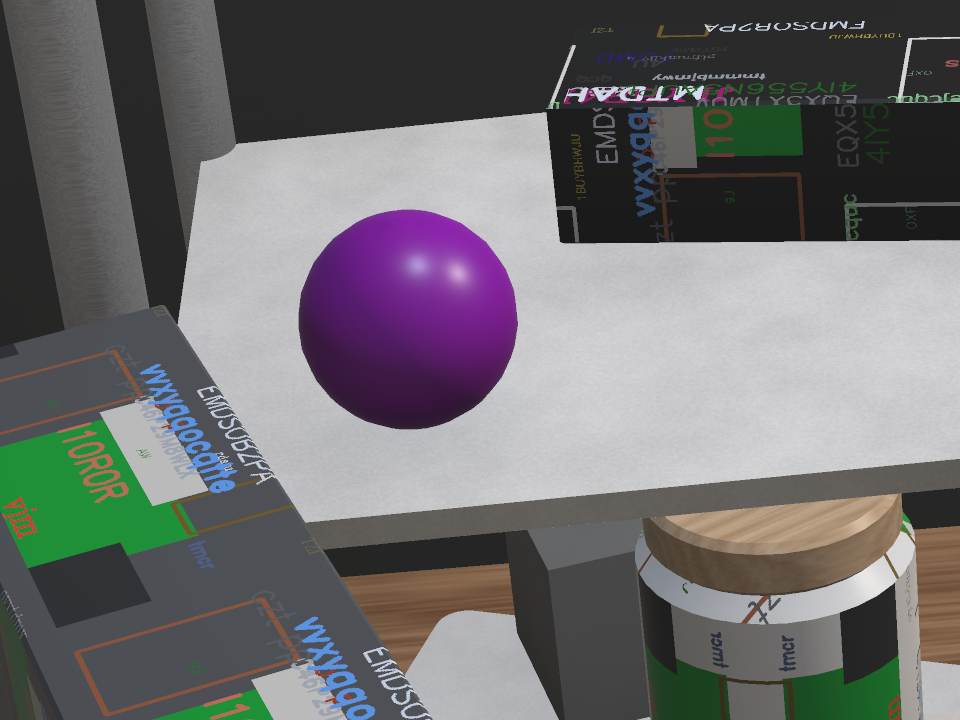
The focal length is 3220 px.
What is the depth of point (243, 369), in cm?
72.3
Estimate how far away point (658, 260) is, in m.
0.75
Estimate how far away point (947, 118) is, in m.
0.72
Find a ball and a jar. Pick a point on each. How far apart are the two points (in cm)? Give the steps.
Ball: at (407, 319), depth ≈ 66.2 cm
Jar: at (782, 613), depth ≈ 77.2 cm
Gap across the image ≈ 11.1 cm
Depth gap = 77.2 - 66.2 = 11.0 cm
Straight-line distance = sqrt(gap across the image^2 + depth gap^2) = sqrt(11.1^2 + 11.0^2) = 15.6 cm
